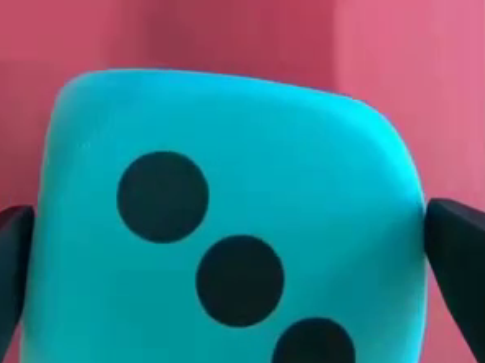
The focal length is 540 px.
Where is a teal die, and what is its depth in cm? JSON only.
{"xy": [228, 262], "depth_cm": 9.8}
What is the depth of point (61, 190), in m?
0.096
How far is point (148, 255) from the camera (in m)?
0.096
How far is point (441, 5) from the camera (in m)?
0.202
